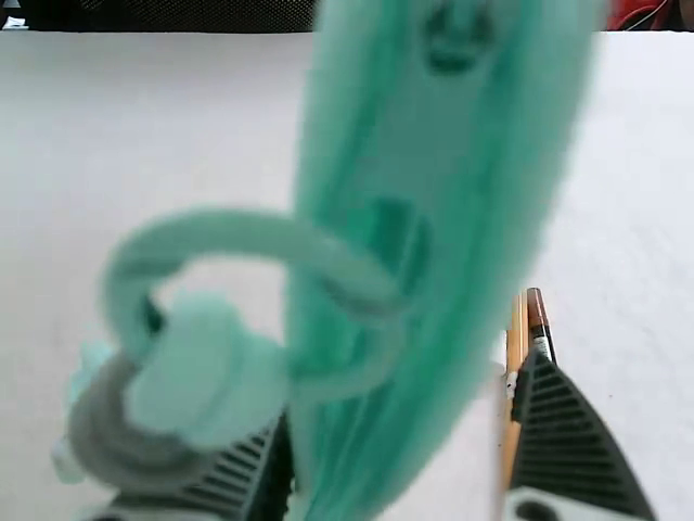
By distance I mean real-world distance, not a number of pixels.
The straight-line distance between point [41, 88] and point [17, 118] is 0.031m.
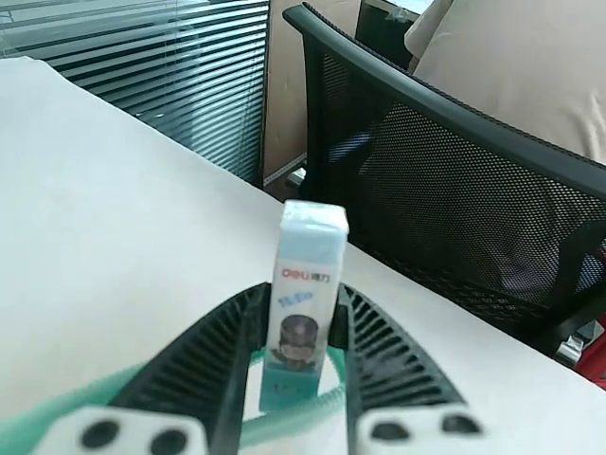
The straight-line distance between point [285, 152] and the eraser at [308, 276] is 1.269m.
